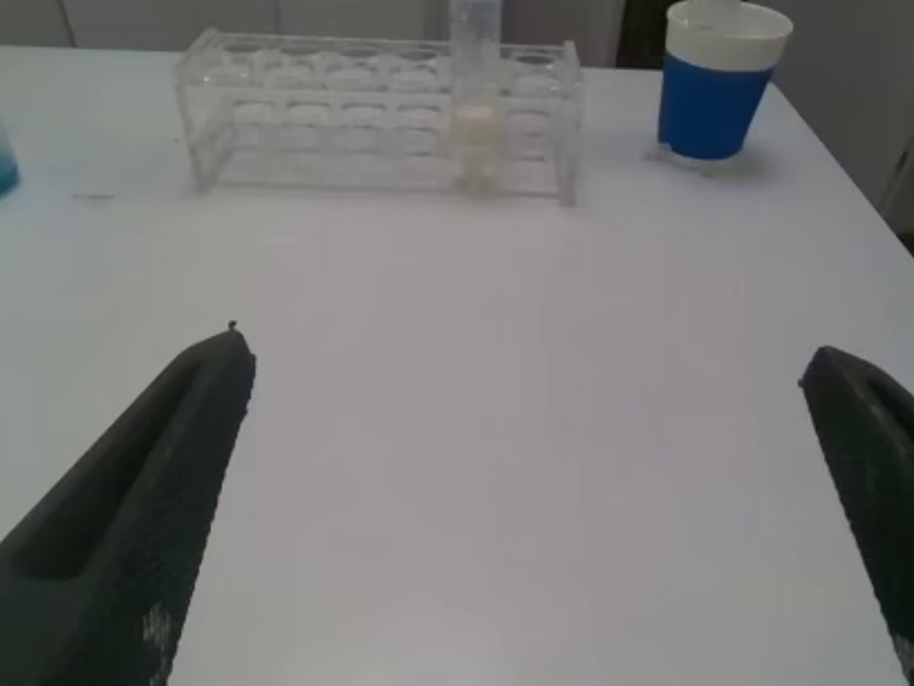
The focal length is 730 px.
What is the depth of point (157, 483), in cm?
8.7
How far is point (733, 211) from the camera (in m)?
0.455
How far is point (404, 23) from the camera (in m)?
1.086
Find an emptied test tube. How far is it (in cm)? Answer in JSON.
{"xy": [480, 117], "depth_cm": 43.1}
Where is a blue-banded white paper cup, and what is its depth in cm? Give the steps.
Location: (729, 36)
Endpoints: (665, 58), (760, 99)
Span in pixels = sqrt((760 - 665)^2 + (99 - 58)^2) = 103 px
True span ≈ 6.6 cm
Distance = focal length * true span / span in pixels = 730 * 6.6 / 103 = 46.8 cm
